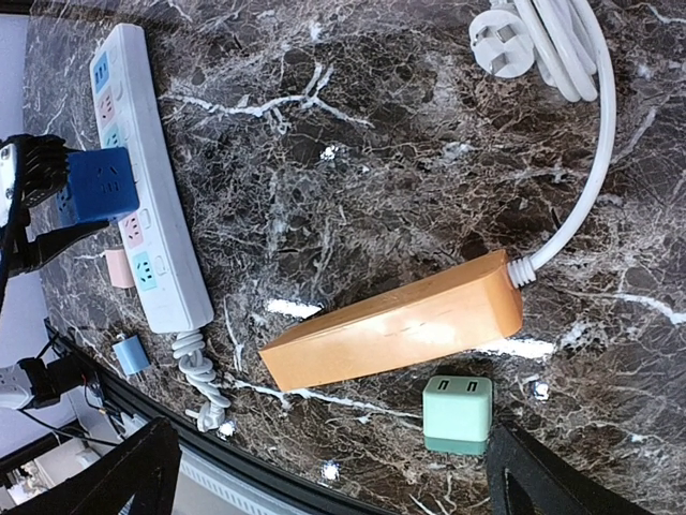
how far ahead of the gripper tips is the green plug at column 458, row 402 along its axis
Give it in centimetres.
7.6
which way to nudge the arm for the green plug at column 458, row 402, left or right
right
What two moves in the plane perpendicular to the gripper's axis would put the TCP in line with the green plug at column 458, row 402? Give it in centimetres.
right: 7.1, then down: 7.0
